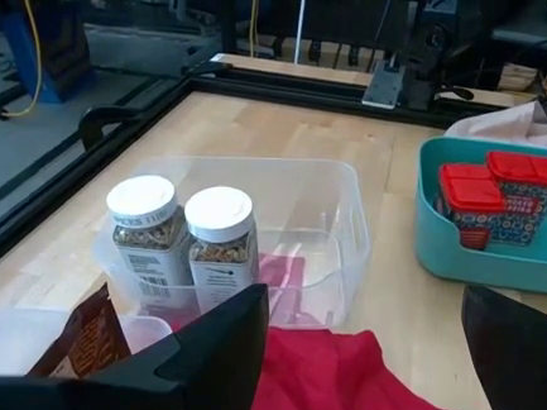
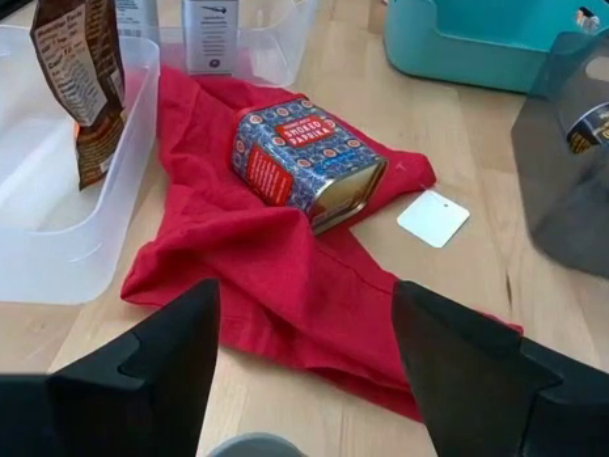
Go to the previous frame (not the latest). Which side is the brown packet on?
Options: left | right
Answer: left
